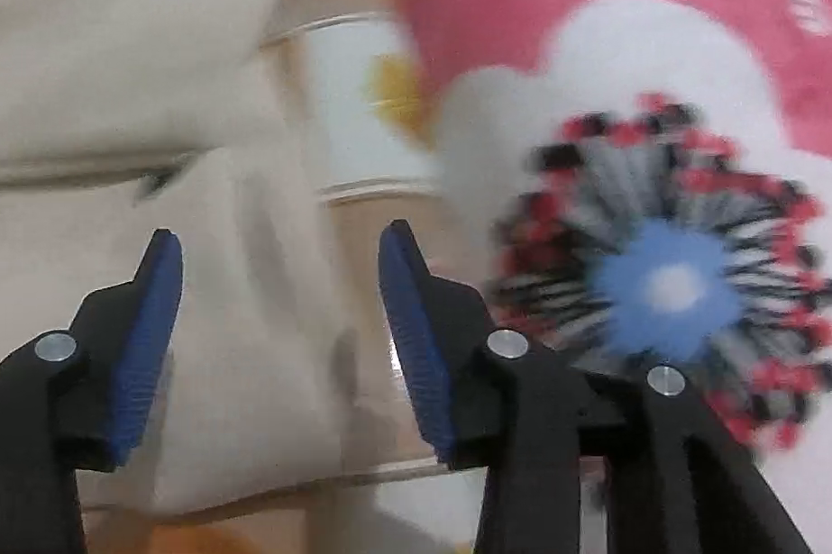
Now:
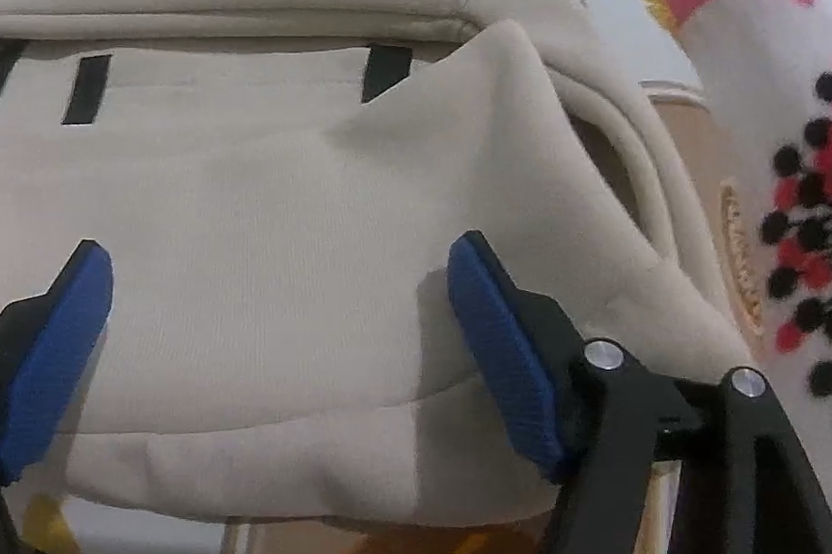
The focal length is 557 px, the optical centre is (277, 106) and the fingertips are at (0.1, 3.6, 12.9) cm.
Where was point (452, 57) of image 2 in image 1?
[176, 187]
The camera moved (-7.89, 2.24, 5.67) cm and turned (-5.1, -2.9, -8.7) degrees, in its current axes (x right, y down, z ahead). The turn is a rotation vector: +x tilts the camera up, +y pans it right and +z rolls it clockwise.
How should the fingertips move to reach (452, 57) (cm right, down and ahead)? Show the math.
In image 1: (176, 187)
Lens distortion: small
Corrected for the turn = (176, 187) rotated by (5.1, 2.9, 8.7) degrees = (198, 123)
Parallax in x = 198 − 452 = -254 px
Pixels from centre = 198 − 277 = -79 px
Depth = (focal length × move right − pixels from centre × move ahead) ÷ parallax = (557 × (-7.89) − (-79) × 5.67) ÷ (-254) = (-4394.73 − (-447.93)) ÷ (-254) = -3946.8 ÷ (-254) = 15.5 cm
Right of the camera ≈ 5.1 cm
Down from the camera ≈ -1.4 cm
From the fingertips = (right, down, depth) − fingertips = (5.1, -1.4, 15.5) − (0.1, 3.6, 12.9) = (5.0, -5.0, 2.6) cm
Would closing now pinch that exact spot? no
